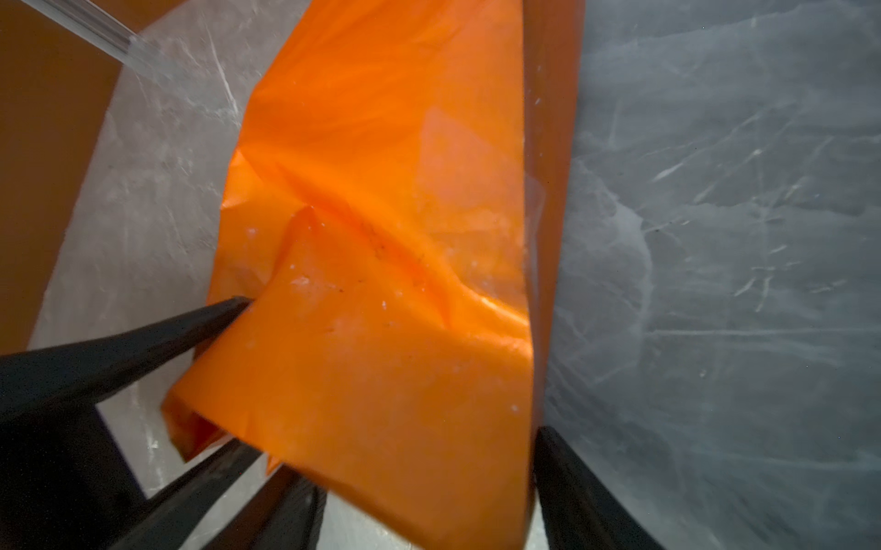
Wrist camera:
Input: Along the tool's pointing axis, how far past the tip is the orange paper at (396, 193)? Give it in inches. Roughly is fine.
Output: Something like 1 inch.
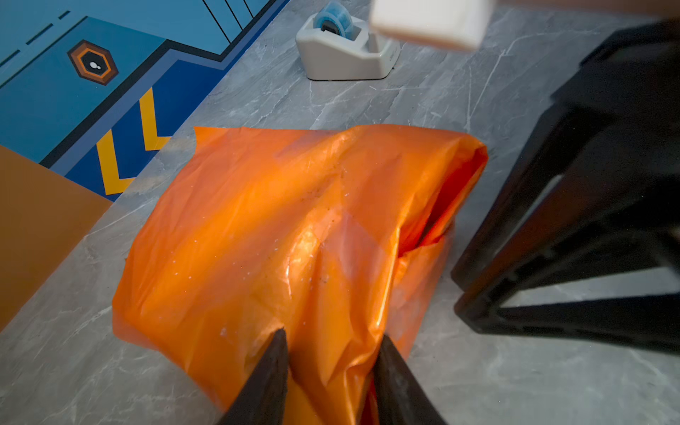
Input: Along the tool's pointing axis, how far past the tip is the blue roll? Give it in inches. Roughly is fine.
Output: Something like 10 inches.
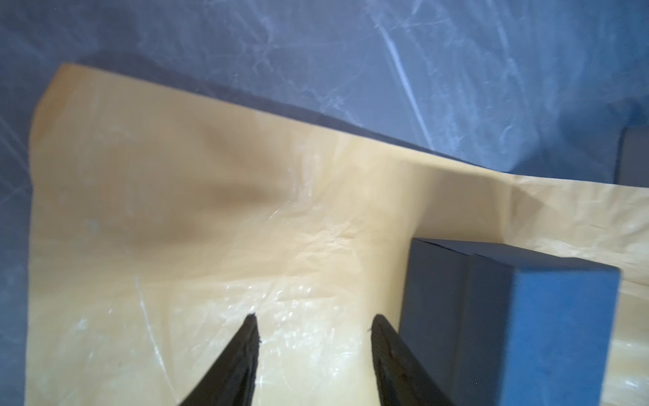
Input: Along the tool's pointing axis, how far past the tip is the paper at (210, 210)? Give it in inches. Roughly is fine.
Output: Something like 2 inches.
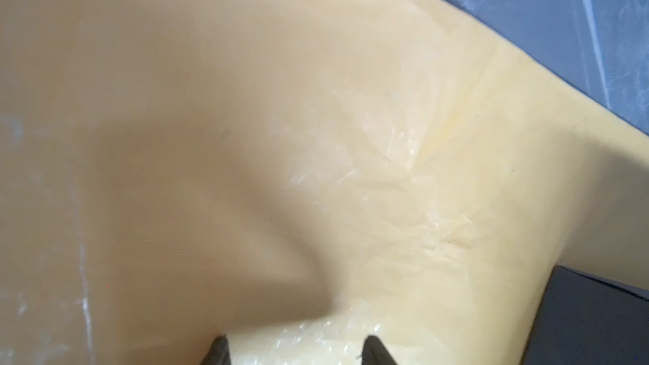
Input: Along the tool's pointing axis, how far past the tip is the paper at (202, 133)? Give it in inches. Roughly is fine.
Output: Something like 1 inch.
